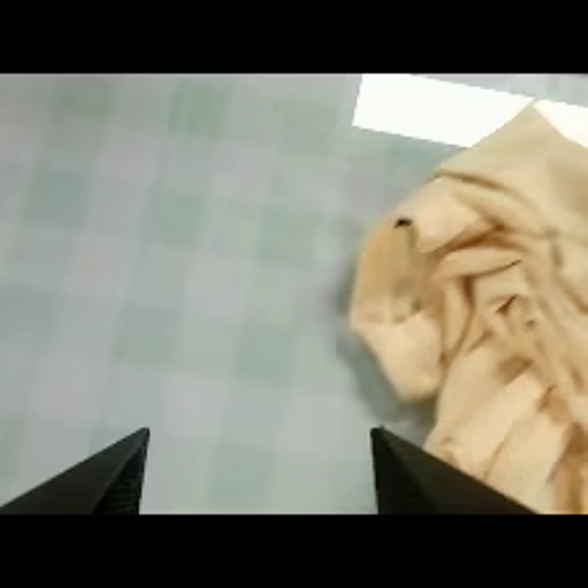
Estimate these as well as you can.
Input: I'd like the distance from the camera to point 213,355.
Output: 15.4in, roughly.
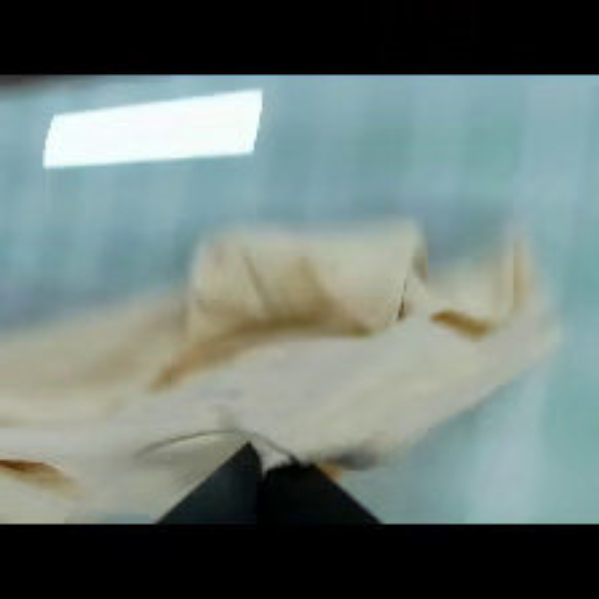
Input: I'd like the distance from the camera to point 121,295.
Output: 20.9in, roughly.
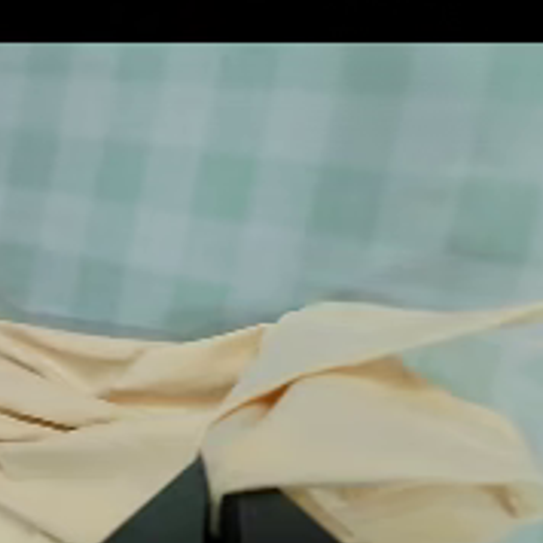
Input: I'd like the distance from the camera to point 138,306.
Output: 17.5in, roughly.
